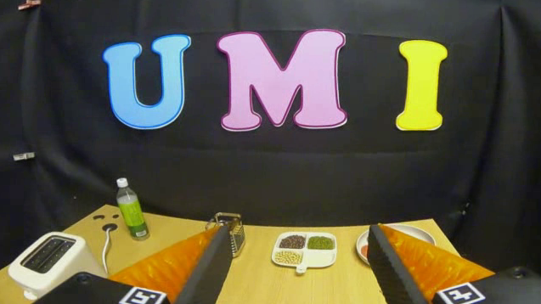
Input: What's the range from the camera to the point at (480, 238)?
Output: 76.8 centimetres.
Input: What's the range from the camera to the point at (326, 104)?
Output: 74.1 centimetres.
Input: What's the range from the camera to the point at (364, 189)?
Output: 80.3 centimetres.
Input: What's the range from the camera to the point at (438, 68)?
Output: 68.1 centimetres.
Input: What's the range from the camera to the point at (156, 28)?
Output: 73.3 centimetres.
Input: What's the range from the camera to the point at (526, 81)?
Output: 57.9 centimetres.
